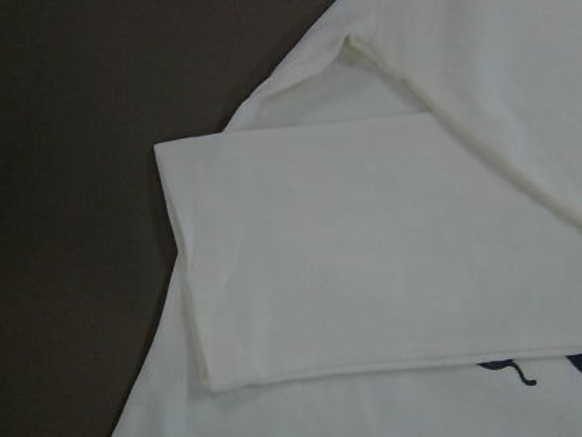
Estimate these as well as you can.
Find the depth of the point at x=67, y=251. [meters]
Measured from the camera, the point at x=67, y=251 is 0.268 meters away.
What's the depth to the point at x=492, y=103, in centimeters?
In this image, the depth of the point at x=492, y=103 is roughly 34.8 centimeters.
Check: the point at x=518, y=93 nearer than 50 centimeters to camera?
yes
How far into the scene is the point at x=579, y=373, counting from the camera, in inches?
Relative to the camera, the point at x=579, y=373 sits at a depth of 13.4 inches.
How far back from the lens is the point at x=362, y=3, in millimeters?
The distance from the camera to the point at x=362, y=3 is 333 millimeters.
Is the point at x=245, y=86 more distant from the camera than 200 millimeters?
yes
